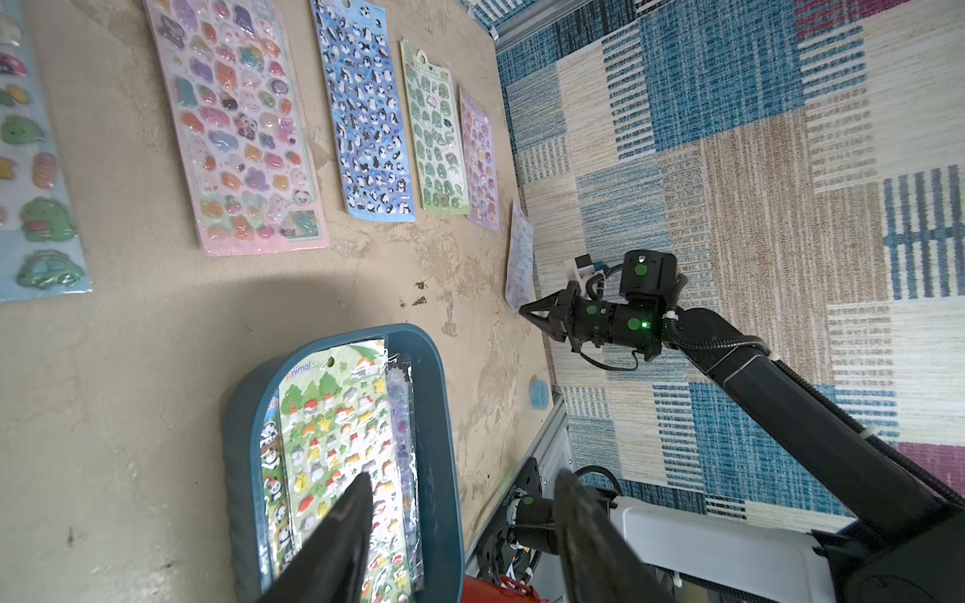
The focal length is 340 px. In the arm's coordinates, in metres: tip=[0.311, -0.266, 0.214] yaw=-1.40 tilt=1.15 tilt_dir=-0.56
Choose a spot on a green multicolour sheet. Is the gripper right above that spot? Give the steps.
Green multicolour sheet: pixel (339, 433)
Spot straight below the gripper: (192, 438)
Offset right in the image ≈ 0.091 m
Offset up in the image ≈ -0.003 m
Image right, in the arm's axes = (cos(yaw), sin(yaw)) = (cos(-1.40), sin(-1.40)) = (0.170, -0.985)
Image up, in the arm's axes = (-sin(yaw), cos(yaw)) = (0.985, 0.170)
Move = offset right × image right + offset up × image up = 0.091 × (0.170, -0.985) + (-0.003) × (0.985, 0.170) = (0.013, -0.090) m
Target = tip + move = (0.311, -0.266) + (0.013, -0.090) = (0.324, -0.356) m
Distance to move = √(0.013² + (-0.090)²) = 0.091 m
Lined up (within 0.02 m)? 0.091 ≥ 0.02, so no
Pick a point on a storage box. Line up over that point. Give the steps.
Storage box: pixel (439, 417)
Spot straight below the gripper: (192, 438)
Offset right in the image ≈ 0.163 m
Offset up in the image ≈ 0.005 m
Image right, in the arm's axes = (cos(yaw), sin(yaw)) = (cos(-1.40), sin(-1.40)) = (0.170, -0.985)
Image up, in the arm's axes = (-sin(yaw), cos(yaw)) = (0.985, 0.170)
Move = offset right × image right + offset up × image up = 0.163 × (0.170, -0.985) + 0.005 × (0.985, 0.170) = (0.033, -0.160) m
Target = tip + move = (0.311, -0.266) + (0.033, -0.160) = (0.344, -0.426) m
Distance to move = √(0.033² + (-0.160)²) = 0.163 m
Lined up before moving (within 0.02 m)? 0.163 ≥ 0.02, so no
